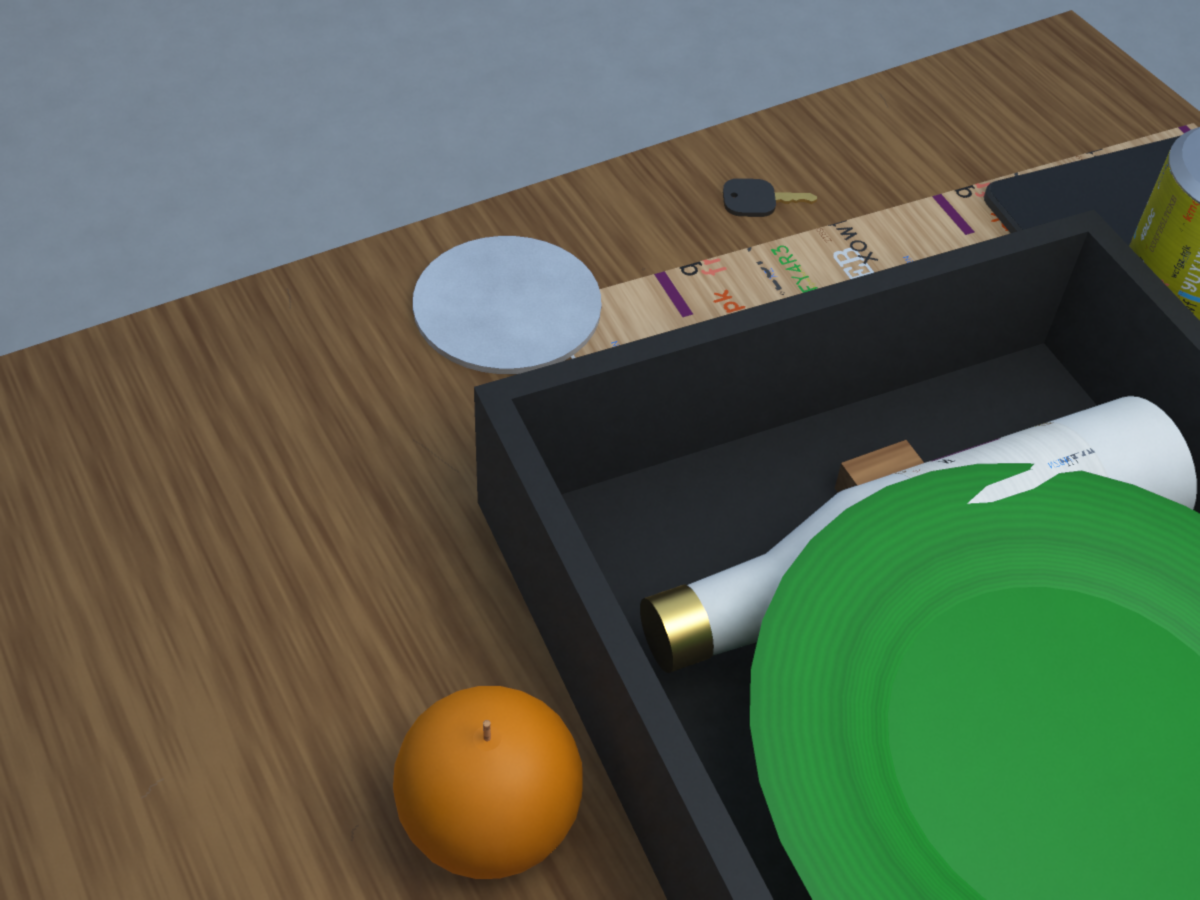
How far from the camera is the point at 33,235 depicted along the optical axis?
6.086 ft

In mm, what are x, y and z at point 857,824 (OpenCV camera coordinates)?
(85, 124, 487)

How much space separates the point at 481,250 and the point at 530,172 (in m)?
1.267

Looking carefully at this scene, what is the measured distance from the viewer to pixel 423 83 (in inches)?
82.28

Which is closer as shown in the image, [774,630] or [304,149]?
[774,630]

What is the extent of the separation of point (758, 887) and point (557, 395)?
0.714 ft

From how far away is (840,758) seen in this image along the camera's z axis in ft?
1.645

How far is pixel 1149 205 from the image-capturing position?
64.6cm

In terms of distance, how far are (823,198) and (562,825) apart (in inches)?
15.87

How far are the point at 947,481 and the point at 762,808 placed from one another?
0.477ft

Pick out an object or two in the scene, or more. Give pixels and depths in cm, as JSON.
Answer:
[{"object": "coaster", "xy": [506, 304], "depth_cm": 71.4}]

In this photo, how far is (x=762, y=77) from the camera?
2.134 meters

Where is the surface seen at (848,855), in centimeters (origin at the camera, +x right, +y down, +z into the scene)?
(8.1, 13.2, 47.9)

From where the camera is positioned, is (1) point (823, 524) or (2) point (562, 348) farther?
(2) point (562, 348)

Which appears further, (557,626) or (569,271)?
(569,271)

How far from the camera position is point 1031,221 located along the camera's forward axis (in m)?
0.764

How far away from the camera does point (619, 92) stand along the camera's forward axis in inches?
82.53

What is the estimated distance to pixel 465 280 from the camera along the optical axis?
724 mm
